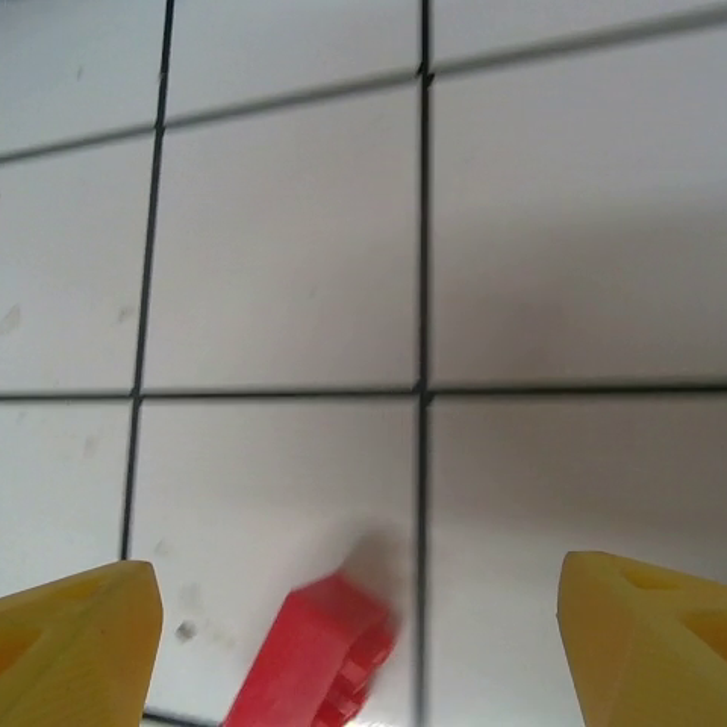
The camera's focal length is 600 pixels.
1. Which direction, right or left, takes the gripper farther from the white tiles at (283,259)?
right
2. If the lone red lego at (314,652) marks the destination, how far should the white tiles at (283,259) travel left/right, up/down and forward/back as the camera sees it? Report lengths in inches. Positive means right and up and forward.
[0.5, -4.0, -2.1]
